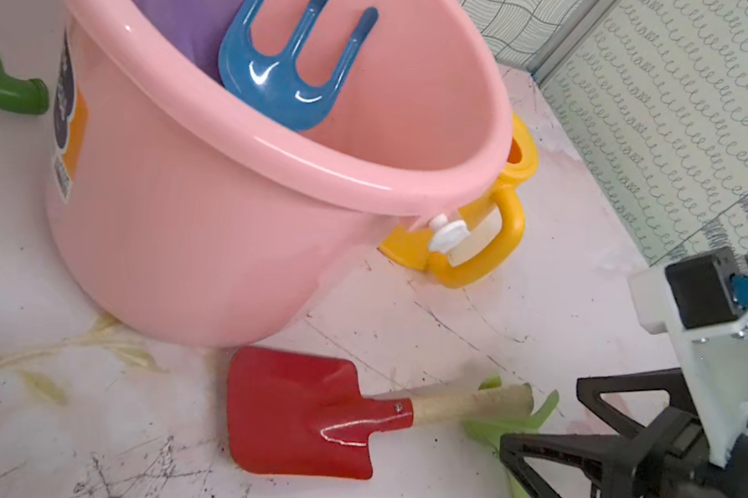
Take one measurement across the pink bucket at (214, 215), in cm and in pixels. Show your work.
Actual size ≈ 20.4 cm
Edges: (57, 84), (498, 70)
Size in pixels = √((498 - 57)² + (84 - 70)²) = 441 px
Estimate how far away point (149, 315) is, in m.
0.278
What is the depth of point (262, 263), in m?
0.242
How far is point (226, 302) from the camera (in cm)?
26.8
